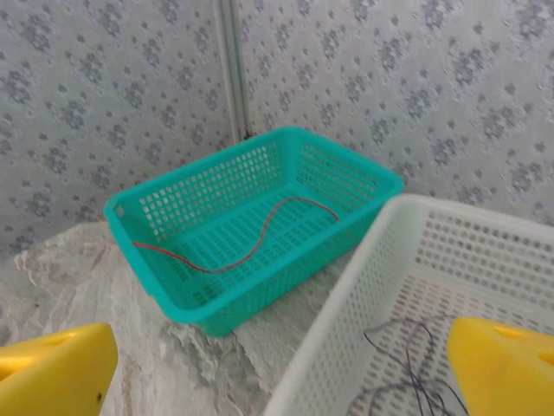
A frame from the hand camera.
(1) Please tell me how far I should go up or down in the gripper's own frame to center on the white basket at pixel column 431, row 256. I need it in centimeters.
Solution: down: 17.5
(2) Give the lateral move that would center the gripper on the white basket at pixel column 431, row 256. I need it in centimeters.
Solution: right: 20.3
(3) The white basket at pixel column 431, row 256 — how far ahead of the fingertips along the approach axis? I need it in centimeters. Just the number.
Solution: 30.7
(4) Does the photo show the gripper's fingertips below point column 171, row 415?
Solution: no
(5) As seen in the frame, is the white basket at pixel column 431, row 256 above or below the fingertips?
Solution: above
